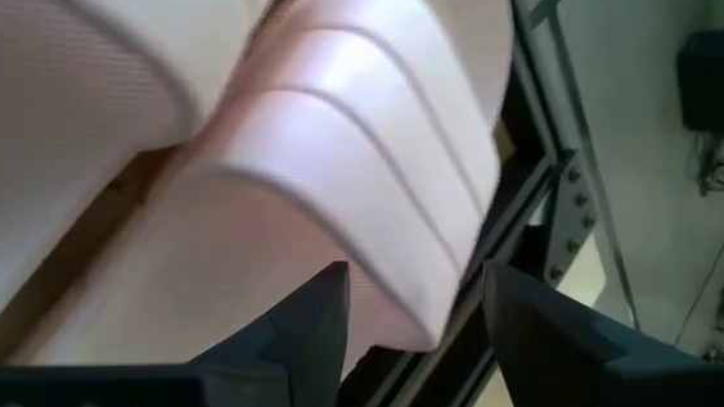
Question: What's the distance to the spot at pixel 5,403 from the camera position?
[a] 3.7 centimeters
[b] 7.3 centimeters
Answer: a

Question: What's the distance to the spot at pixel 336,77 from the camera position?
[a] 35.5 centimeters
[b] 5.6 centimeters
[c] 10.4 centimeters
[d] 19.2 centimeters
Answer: c

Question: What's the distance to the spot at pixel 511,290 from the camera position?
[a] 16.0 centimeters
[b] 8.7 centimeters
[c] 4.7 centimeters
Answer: b

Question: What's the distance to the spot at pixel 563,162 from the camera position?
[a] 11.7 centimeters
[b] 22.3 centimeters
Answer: b

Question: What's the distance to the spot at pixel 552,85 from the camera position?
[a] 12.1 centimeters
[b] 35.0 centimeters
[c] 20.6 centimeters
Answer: c

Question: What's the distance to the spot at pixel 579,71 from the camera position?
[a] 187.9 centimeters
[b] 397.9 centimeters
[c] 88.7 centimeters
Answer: a

